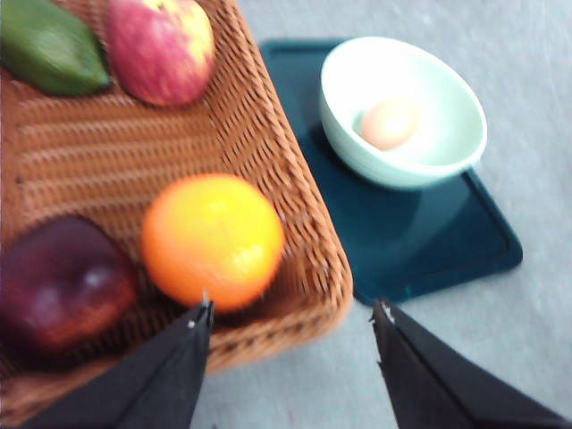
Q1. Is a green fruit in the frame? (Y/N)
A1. Y

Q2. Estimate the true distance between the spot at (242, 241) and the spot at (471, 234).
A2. About 8.7 inches

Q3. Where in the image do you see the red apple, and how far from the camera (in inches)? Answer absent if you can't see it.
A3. (161, 49), 10.3 inches

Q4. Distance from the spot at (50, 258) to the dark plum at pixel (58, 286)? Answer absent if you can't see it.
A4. About 0.5 inches

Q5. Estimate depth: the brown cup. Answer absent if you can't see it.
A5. absent

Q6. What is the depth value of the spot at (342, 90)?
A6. About 13.7 inches

